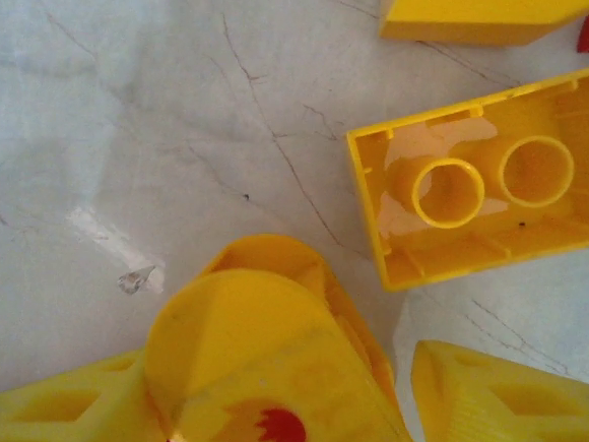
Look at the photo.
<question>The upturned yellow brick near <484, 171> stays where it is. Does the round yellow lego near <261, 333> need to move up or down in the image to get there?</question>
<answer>up</answer>
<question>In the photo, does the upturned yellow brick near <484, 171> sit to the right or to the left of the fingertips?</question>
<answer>right</answer>
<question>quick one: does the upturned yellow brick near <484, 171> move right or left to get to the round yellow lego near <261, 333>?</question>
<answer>left</answer>
